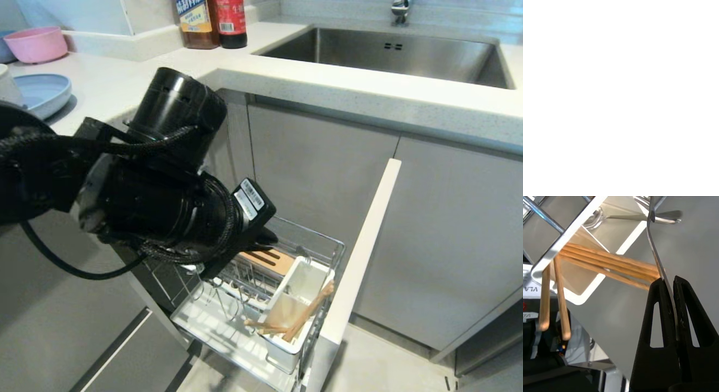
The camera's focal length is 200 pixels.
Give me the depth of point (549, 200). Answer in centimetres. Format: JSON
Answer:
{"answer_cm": 48.1}
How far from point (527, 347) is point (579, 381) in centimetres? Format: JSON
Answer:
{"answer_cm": 33.4}
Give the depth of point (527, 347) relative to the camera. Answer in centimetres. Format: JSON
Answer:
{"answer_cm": 68.2}
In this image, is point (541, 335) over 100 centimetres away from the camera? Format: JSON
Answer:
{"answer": false}
